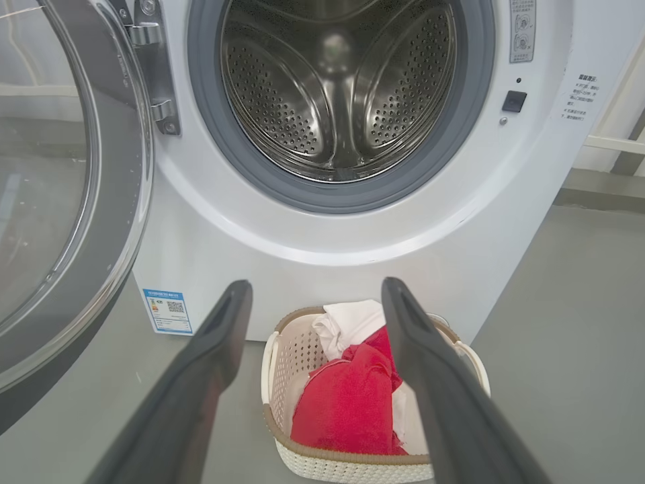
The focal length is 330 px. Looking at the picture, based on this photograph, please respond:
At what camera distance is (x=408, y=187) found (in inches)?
17.33

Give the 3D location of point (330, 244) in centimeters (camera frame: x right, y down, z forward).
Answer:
(1.1, 0.4, 49.8)

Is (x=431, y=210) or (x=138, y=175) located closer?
(x=138, y=175)

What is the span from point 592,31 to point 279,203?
0.400 meters

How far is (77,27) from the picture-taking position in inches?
8.73

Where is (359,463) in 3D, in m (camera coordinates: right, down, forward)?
(0.039, 0.236, 0.348)

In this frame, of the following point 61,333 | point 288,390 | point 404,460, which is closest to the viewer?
point 61,333

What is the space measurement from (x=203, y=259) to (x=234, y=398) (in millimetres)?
245

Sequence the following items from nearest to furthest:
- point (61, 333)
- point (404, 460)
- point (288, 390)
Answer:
1. point (61, 333)
2. point (404, 460)
3. point (288, 390)

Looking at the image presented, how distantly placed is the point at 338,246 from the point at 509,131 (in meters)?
0.269

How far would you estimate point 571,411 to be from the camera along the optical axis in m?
0.578

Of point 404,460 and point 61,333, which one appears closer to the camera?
point 61,333

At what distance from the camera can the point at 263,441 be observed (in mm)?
502

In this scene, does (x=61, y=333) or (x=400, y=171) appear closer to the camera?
(x=61, y=333)

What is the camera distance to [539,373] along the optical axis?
0.636 metres

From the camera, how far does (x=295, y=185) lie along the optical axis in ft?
1.490

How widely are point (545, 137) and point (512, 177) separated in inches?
2.26

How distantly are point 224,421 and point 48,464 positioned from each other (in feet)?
0.832

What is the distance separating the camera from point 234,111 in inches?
15.94

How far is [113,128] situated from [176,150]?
15.7 centimetres

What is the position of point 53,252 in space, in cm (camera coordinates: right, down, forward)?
(-22.8, 0.9, 26.5)

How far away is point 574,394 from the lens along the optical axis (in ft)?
1.980

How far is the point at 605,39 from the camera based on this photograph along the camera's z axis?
1.047ft
